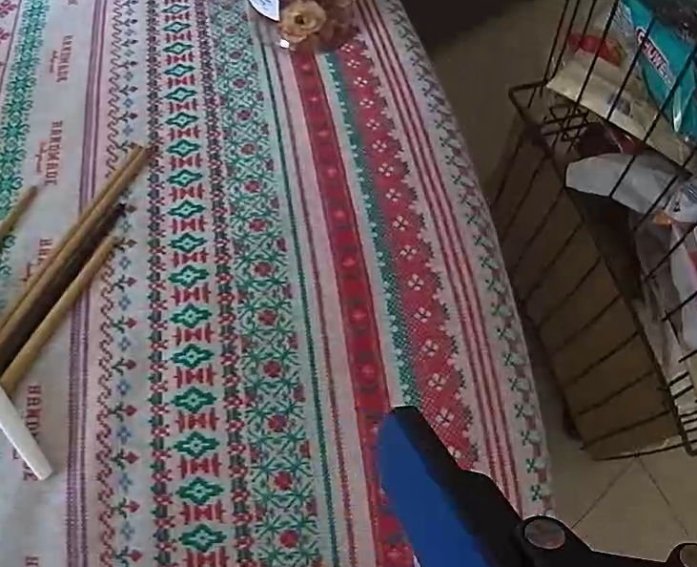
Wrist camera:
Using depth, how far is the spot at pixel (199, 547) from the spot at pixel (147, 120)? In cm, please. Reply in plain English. My estimate is 20.3 centimeters.
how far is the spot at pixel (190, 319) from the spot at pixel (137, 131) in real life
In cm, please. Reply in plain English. About 10.7 centimeters.
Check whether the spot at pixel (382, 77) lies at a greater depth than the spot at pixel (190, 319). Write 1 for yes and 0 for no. 1
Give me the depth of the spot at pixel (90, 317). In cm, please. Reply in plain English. 22.9 centimeters, roughly.
